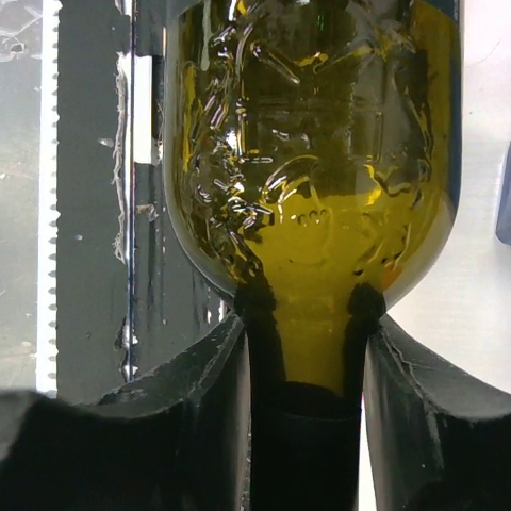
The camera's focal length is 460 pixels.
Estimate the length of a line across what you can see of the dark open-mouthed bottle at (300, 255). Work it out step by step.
True size ≈ 6.2 cm
Endpoints: (190, 255), (437, 255)
Size in the image = 437 - 190 = 247 px
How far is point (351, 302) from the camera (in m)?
0.110
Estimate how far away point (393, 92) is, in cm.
10.1
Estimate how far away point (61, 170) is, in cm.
29.7
